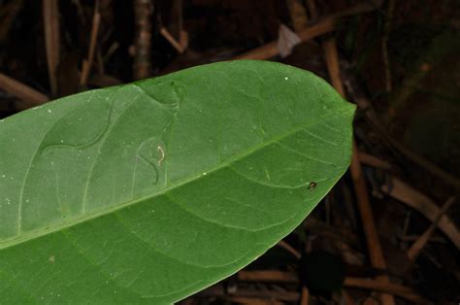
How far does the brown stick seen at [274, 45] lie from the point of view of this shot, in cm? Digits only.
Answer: 45.6
